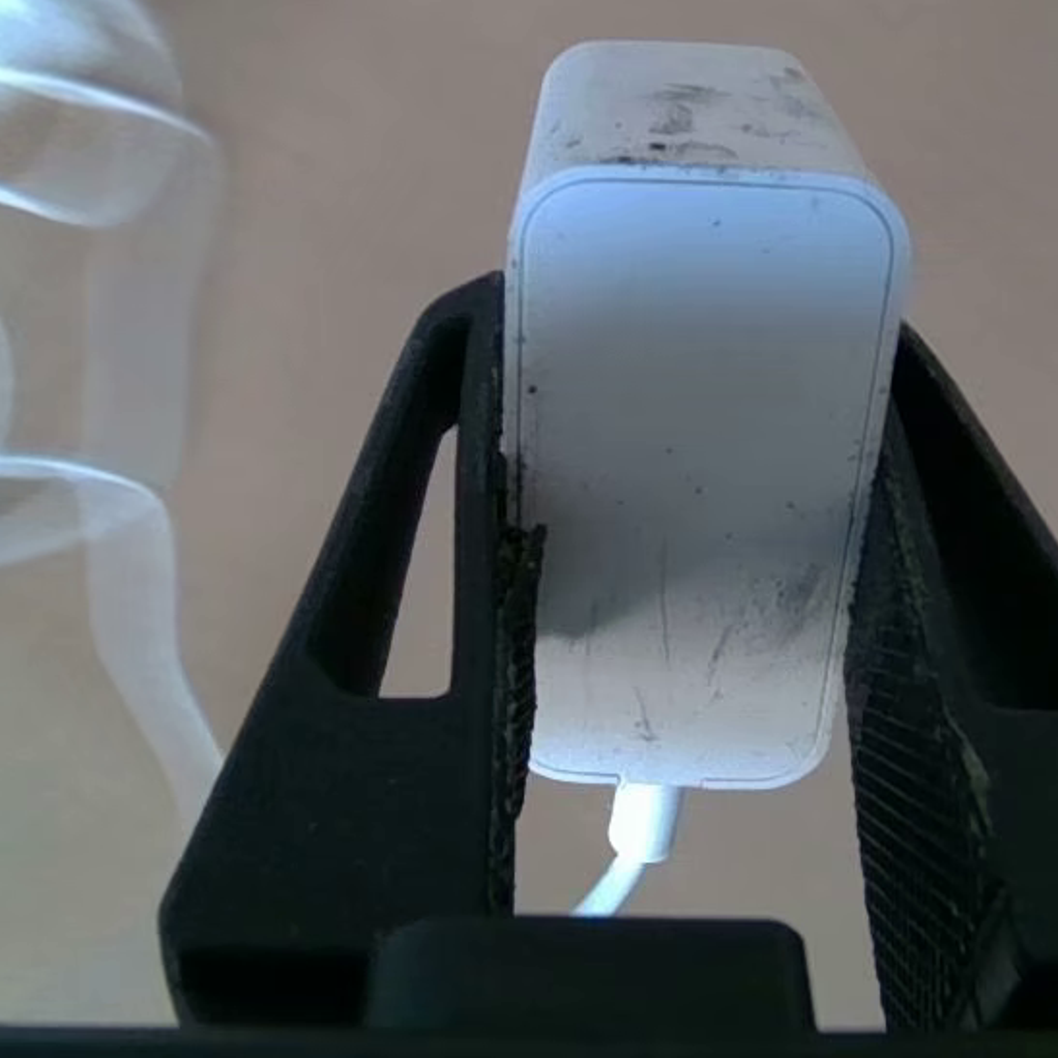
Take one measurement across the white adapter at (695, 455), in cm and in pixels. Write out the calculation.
True size: about 2.9 cm
Endpoints: (506, 426), (869, 482)
Size in pixels = sqrt((869 - 506)^2 + (482 - 426)^2) = 367 px
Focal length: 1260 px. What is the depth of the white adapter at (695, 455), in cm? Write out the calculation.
Depth = focal length * true size / size in pixels = 1260 * 2.9 / 367 = 10.0 cm
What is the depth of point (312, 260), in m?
0.29
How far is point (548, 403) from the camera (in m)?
0.10
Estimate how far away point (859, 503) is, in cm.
10.1
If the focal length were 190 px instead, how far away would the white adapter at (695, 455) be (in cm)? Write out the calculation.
Depth = focal length * true size / size in pixels = 190 * 2.9 / 367 = 1.5 cm
